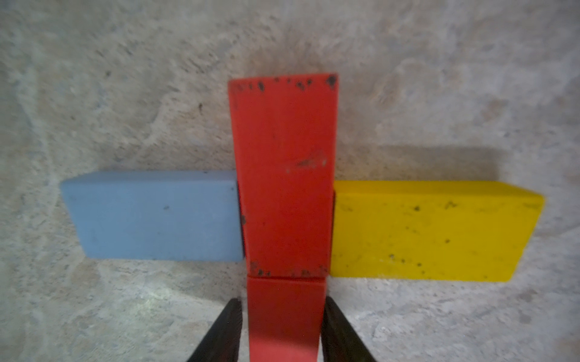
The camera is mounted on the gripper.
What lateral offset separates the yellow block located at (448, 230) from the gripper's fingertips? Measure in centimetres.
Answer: 5.2 centimetres right
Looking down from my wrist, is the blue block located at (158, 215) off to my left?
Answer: Yes
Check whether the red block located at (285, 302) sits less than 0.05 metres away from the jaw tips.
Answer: Yes
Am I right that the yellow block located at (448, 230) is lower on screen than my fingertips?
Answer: No
